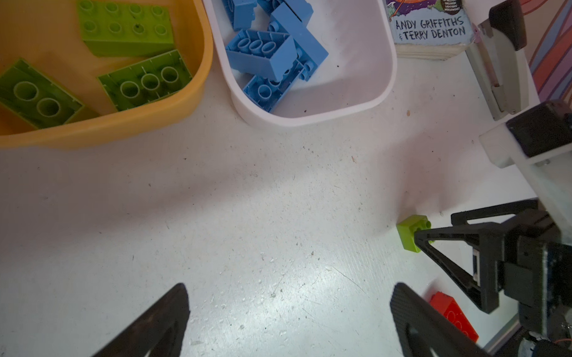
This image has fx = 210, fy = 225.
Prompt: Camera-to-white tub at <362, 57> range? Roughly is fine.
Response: 0.22 m or so.

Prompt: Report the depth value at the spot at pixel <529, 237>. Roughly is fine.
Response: I'd say 0.14 m.

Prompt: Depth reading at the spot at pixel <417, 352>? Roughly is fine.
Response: Close to 0.08 m.

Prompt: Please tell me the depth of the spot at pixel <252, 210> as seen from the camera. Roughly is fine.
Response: Close to 0.21 m.

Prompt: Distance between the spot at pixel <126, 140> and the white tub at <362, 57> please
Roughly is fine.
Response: Estimated: 0.24 m.

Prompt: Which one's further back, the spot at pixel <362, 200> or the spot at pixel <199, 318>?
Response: The spot at pixel <362, 200> is the farther one.

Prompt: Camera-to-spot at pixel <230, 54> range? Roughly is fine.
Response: 0.19 m.

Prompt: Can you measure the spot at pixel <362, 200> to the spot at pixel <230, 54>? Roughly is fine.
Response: Close to 0.20 m.

